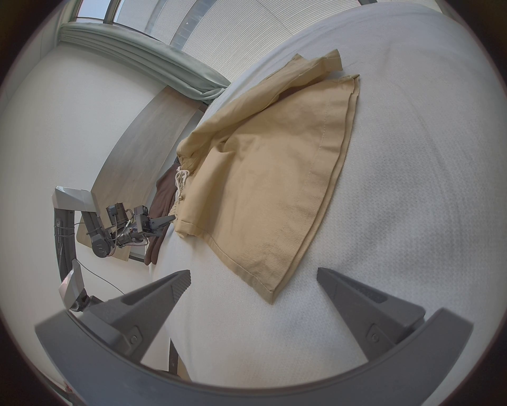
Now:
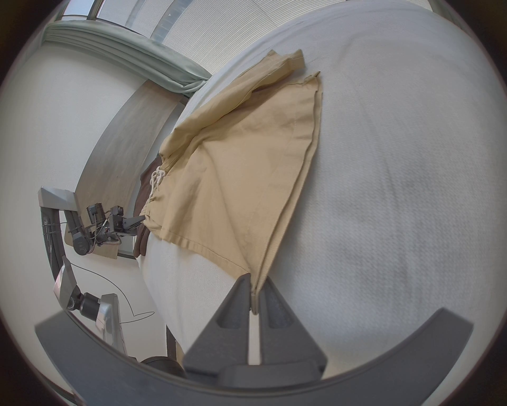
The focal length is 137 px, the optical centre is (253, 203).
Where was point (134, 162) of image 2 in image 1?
[152, 166]
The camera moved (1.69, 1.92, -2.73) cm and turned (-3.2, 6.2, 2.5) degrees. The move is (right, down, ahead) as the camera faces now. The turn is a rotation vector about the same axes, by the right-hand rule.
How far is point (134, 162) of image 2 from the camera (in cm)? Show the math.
In image 1: (152, 166)
Lens distortion: too large to triangulate
Depth by eye ≈ 74.6 cm
